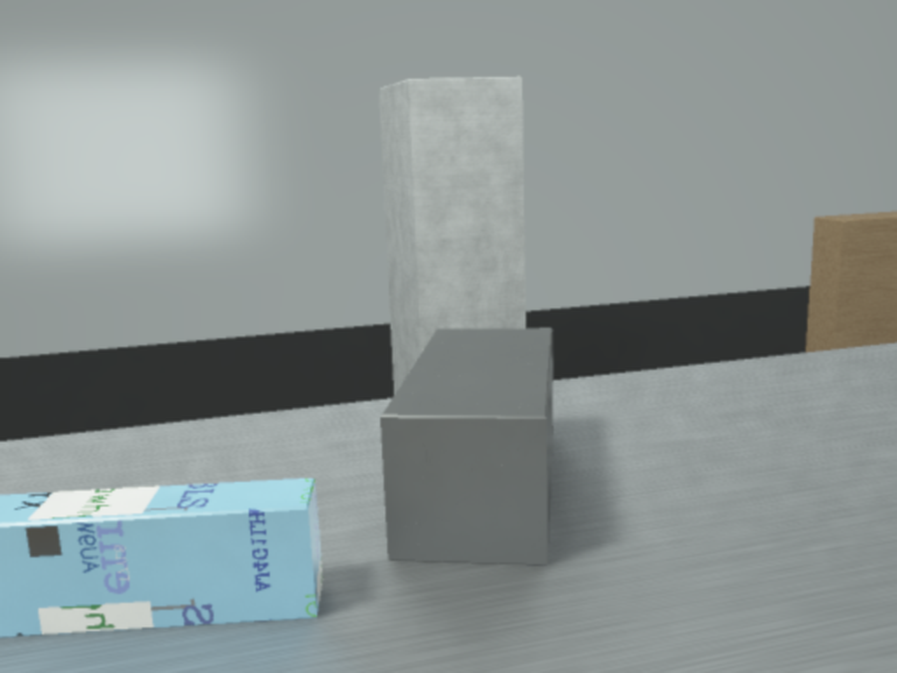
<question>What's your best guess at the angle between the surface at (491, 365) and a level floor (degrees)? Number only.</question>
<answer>0</answer>
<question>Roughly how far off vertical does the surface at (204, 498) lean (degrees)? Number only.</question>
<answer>90</answer>
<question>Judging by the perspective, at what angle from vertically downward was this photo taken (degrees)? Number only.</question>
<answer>77</answer>
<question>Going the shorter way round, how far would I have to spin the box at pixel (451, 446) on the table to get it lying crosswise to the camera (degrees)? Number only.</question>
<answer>83</answer>
